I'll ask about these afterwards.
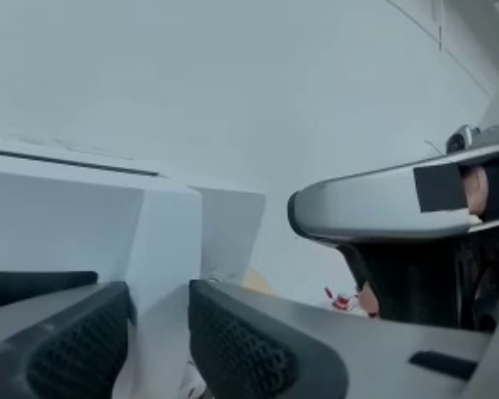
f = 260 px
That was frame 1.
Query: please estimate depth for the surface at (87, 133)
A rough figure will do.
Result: 80cm
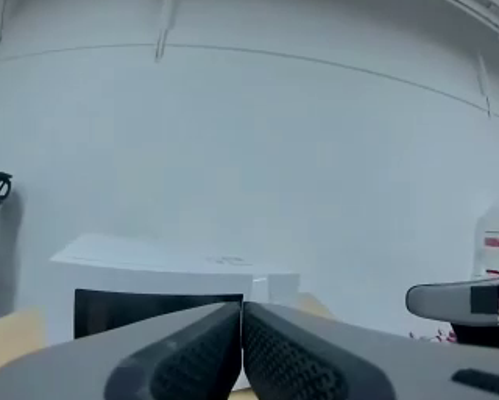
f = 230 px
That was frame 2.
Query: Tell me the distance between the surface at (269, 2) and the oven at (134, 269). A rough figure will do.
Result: 201cm
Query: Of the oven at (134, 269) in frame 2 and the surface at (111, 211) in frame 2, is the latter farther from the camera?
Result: yes
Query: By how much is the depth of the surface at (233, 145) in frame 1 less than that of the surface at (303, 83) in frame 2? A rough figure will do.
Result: 34cm
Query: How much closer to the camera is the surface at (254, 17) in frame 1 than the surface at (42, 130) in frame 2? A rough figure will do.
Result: 27cm
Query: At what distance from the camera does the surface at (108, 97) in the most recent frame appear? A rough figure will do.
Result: 134cm
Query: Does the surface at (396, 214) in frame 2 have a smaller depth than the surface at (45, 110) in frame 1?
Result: no
